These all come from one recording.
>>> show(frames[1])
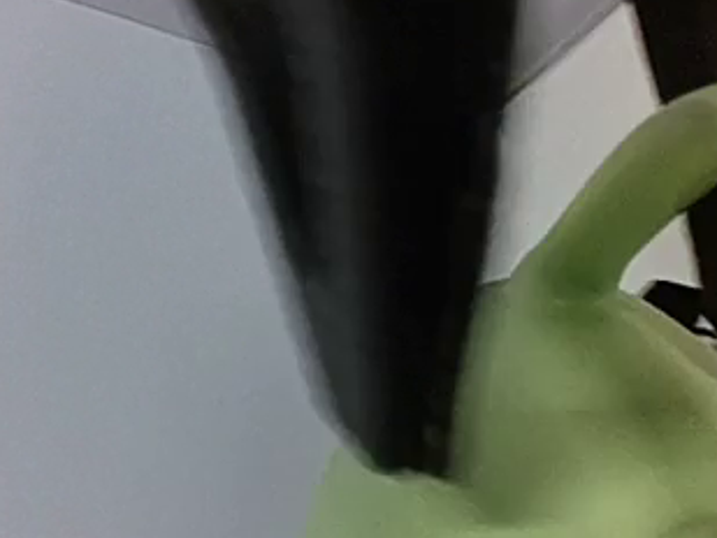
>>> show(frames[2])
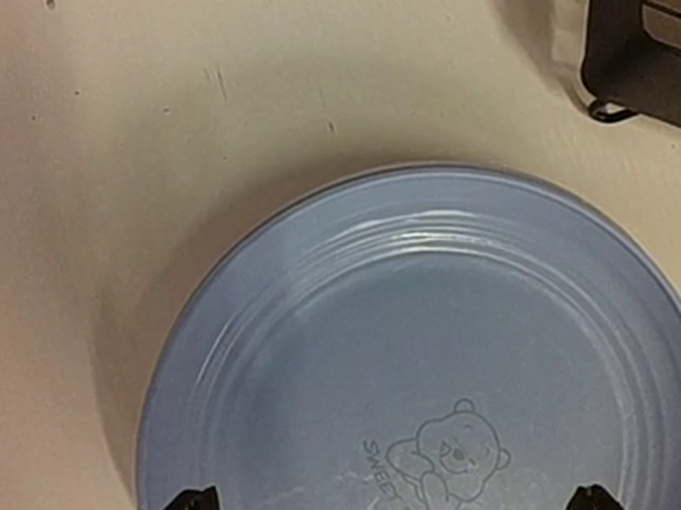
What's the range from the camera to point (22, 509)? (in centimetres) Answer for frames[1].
47.6
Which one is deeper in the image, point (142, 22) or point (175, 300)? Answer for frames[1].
point (142, 22)
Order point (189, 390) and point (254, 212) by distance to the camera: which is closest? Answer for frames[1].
point (189, 390)
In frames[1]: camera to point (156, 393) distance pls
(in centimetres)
55.4
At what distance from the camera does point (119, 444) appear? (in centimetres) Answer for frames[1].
52.6
